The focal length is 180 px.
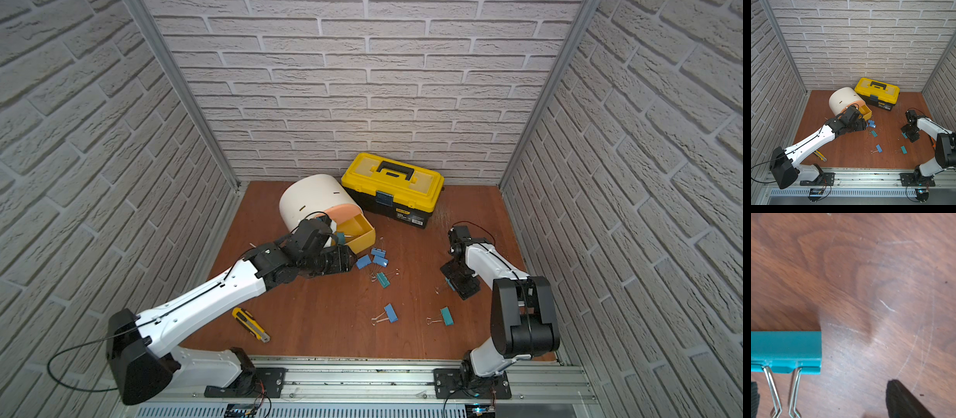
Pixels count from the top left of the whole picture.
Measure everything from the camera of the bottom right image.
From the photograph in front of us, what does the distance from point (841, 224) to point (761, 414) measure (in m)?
0.140

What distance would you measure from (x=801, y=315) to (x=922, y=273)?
2.95 inches

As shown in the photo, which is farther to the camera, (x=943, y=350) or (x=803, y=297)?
(x=943, y=350)

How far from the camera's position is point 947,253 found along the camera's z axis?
0.106 metres

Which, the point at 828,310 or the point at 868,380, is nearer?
the point at 828,310

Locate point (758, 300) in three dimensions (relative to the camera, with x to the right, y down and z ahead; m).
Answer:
(-0.058, -0.008, 0.098)

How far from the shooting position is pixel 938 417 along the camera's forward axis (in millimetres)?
164

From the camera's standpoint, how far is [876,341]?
4.83 inches

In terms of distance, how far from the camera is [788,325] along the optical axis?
107mm

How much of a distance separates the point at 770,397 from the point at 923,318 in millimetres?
118

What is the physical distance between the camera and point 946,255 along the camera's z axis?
0.106m

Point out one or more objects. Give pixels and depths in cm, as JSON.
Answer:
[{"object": "teal clip", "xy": [778, 349], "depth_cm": 9.6}]

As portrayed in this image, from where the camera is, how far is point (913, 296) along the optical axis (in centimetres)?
11.3

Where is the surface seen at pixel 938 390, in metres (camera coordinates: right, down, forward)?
(0.061, 0.051, 0.151)

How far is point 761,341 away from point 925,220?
0.111 metres

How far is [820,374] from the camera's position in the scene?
4.98 inches

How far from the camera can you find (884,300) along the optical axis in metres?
0.111
